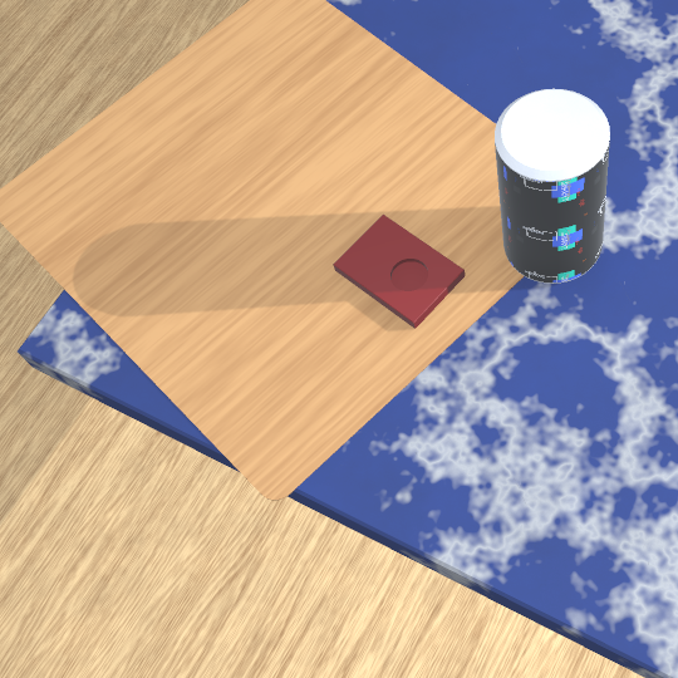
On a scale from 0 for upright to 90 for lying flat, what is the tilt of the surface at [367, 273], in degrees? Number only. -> 90
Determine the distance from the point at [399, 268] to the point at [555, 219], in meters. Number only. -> 0.129
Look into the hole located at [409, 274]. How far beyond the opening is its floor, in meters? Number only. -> 0.004
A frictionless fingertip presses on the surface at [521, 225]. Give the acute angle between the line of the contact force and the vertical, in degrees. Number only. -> 90
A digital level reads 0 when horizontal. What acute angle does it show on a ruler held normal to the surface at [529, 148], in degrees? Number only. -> 90
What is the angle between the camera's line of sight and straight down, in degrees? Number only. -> 30
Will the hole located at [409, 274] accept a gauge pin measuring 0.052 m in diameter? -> Nope
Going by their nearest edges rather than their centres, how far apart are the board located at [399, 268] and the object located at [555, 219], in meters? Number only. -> 0.030
